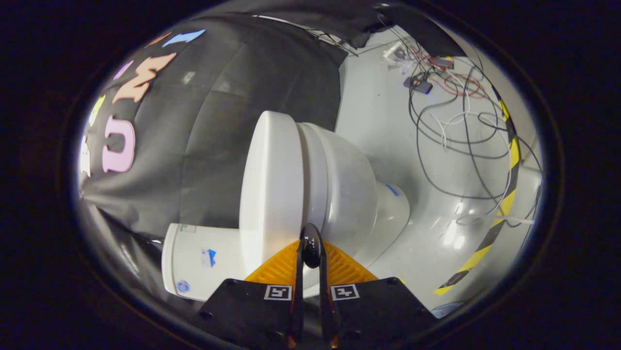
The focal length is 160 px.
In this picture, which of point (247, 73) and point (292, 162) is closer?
point (292, 162)

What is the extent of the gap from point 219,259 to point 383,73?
3.736ft

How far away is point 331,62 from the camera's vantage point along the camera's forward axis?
2.331ft

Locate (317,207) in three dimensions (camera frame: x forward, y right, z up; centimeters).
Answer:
(15.6, 0.3, -3.0)

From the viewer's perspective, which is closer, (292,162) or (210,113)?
(292,162)

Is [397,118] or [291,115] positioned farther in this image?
[291,115]

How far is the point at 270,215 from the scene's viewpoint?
5.22 inches

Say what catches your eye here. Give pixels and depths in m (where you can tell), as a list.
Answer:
- floor (388, 126): 0.554 m
- yellow-and-black striped tape (508, 205)
- white toilet (335, 194): 0.161 m

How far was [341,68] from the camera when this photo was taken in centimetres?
94.8

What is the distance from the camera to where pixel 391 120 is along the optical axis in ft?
1.776

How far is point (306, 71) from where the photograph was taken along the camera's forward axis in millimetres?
652

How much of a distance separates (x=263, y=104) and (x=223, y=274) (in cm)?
75.5

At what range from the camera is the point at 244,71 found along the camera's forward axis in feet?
1.661

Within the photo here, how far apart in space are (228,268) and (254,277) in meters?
0.388

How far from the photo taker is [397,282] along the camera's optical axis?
63 mm

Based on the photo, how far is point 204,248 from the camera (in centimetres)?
36.1

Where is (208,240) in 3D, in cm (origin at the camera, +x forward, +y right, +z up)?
(39.4, -33.9, -21.6)

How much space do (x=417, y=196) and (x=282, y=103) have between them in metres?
0.710
